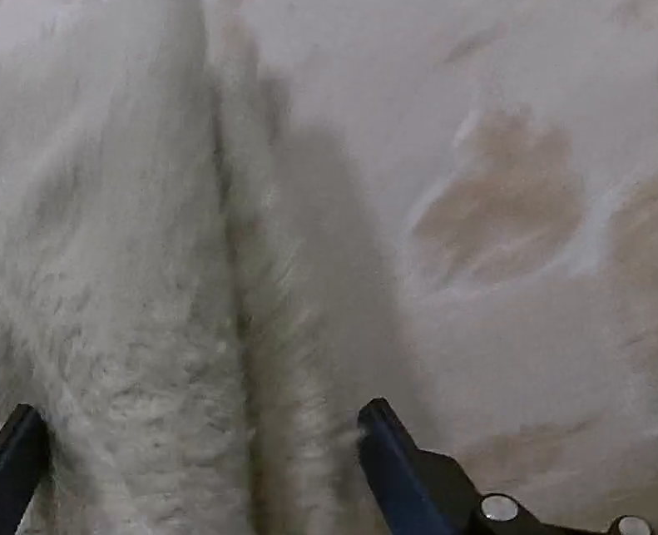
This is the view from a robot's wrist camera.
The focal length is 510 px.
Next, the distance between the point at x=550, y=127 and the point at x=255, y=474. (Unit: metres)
Around 0.137 meters
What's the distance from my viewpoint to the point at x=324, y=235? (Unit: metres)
Around 0.153 meters
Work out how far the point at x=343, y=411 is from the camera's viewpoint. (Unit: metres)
Around 0.130 meters
